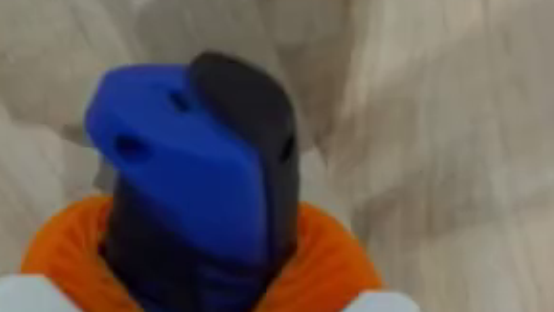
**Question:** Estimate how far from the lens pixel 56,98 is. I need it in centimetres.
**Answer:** 19.6 cm

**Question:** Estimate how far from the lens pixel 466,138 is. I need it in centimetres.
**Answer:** 22.5 cm

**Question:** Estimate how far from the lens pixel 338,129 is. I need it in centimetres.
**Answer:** 21.6 cm

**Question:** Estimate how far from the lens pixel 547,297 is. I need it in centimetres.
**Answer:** 27.1 cm

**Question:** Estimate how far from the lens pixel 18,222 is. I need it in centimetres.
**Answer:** 21.9 cm

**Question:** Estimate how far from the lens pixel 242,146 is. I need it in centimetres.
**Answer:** 15.3 cm

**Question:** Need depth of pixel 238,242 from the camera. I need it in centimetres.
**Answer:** 15.9 cm

